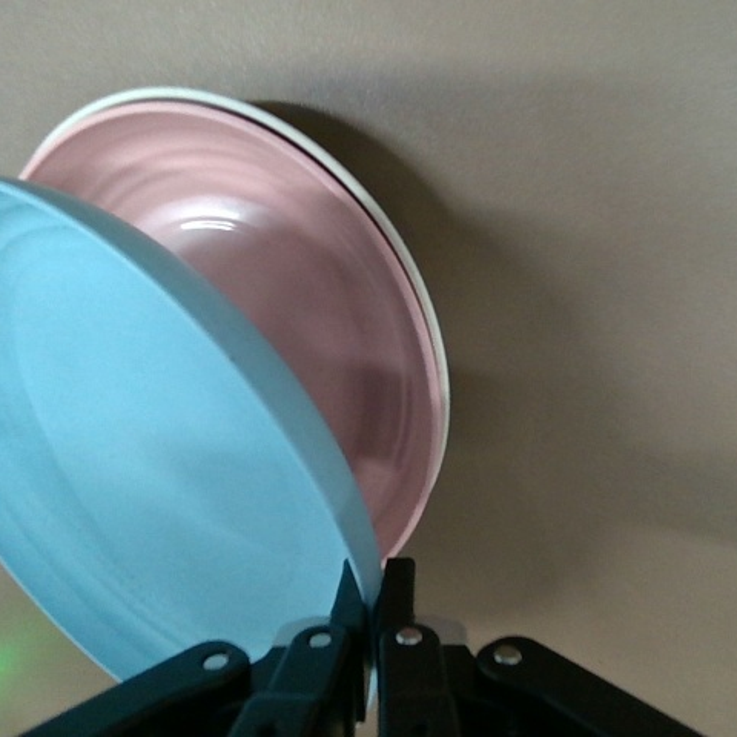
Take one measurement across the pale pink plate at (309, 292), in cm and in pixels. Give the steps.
Physical size ≈ 15.8 cm
Edges: (110, 97), (444, 448)
Apparent size = √((444 − 110)² + (448 − 97)²) = 485 px
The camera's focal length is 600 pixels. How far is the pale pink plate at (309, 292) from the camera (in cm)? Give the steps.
Depth = focal length × physical size / apparent size = 600 × 15.8 / 485 = 19.5 cm
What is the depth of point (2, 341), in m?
0.178
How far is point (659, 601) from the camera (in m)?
0.229
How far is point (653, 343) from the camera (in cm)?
19.4
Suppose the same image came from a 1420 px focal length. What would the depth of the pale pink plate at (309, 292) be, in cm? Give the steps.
Depth = focal length × physical size / apparent size = 1420 × 15.8 / 485 = 46.3 cm
